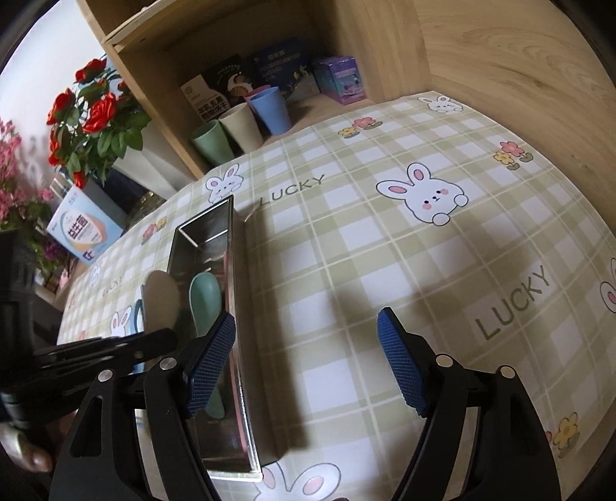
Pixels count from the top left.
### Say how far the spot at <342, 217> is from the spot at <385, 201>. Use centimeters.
4.9 centimeters

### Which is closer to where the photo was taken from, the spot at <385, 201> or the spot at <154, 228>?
The spot at <385, 201>

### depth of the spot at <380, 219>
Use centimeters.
22.6 centimeters

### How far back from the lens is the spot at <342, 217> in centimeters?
24.4 centimeters

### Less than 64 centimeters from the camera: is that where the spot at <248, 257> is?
Yes

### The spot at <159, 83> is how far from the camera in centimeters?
33.6 centimeters

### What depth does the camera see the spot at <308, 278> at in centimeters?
21.7 centimeters

